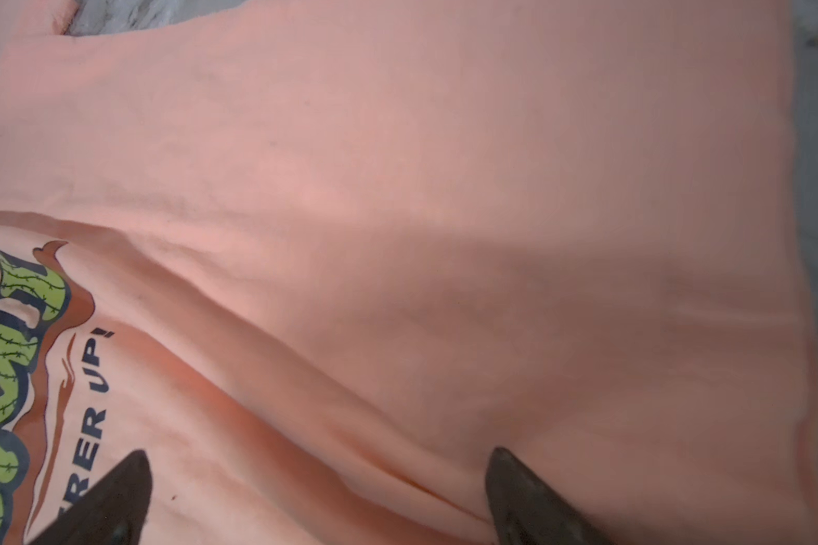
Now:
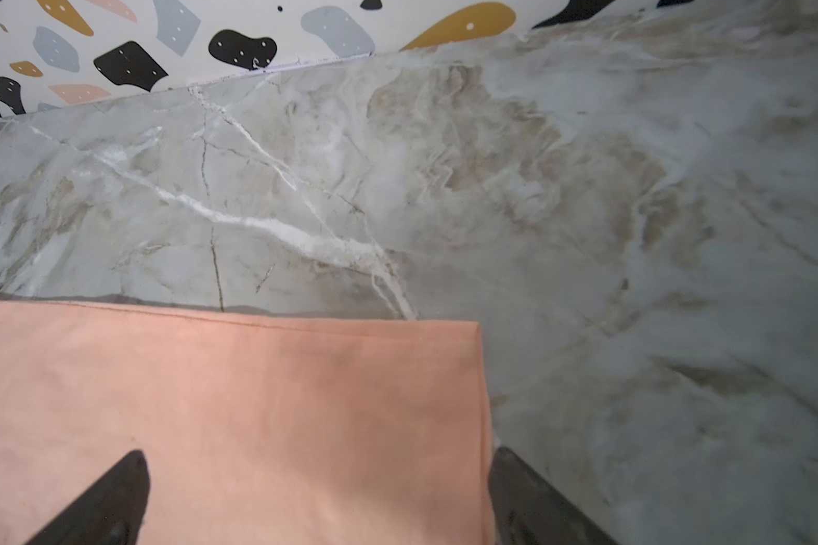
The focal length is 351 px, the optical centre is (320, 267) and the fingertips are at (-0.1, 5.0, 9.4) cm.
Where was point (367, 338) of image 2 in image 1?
out of view
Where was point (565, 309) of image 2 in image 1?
out of view
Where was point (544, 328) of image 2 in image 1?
out of view
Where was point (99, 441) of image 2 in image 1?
[268, 114]
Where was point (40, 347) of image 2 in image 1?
[190, 56]
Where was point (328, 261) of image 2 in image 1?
out of view
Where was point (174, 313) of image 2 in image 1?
out of view
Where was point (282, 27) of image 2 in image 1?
out of view
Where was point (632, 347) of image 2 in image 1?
out of view
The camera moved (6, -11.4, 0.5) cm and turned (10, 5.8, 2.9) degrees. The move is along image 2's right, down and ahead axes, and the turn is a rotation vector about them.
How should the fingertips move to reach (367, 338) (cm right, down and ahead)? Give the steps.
Match in image 1: out of view, so can't triangulate
Depth by eye ~ 14.1 cm
Right of the camera ~ 1.9 cm
Down from the camera ~ 2.7 cm
From the fingertips = (right, down, depth) - fingertips = (1.9, 2.7, 14.1) - (-0.1, 5.0, 9.4) = (2.0, -2.3, 4.7) cm
Between the fingers? no
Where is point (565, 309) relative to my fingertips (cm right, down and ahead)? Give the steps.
Match in image 1: out of view, so can't triangulate
Depth by eye ~ 12.2 cm
Right of the camera = (x - centre x) * depth / focal length = (565 - 320) * 12.2 / 351 = 8.5 cm
Down from the camera = (y - centre y) * depth / focal length = (309 - 267) * 12.2 / 351 = 1.5 cm
From the fingertips = (right, down, depth) - fingertips = (8.5, 1.5, 12.2) - (-0.1, 5.0, 9.4) = (8.6, -3.5, 2.8) cm
Between the fingers? no
